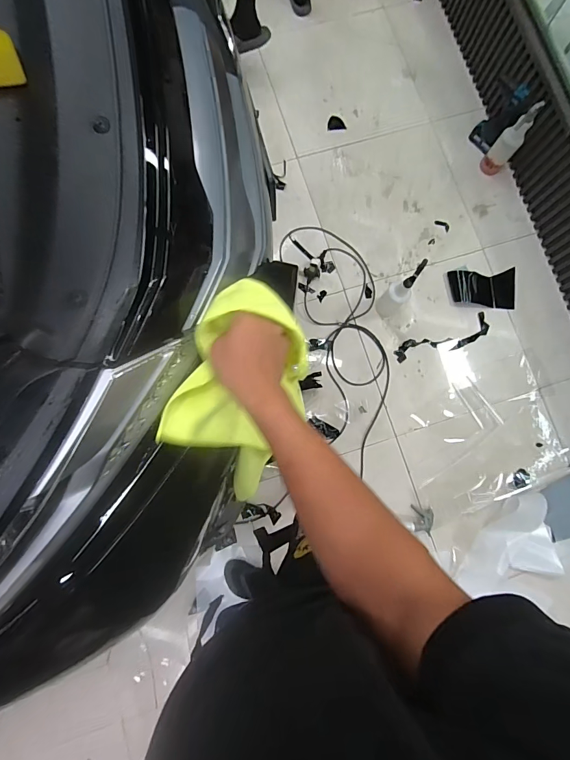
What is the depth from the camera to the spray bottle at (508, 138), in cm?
144.7
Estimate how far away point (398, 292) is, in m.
1.295
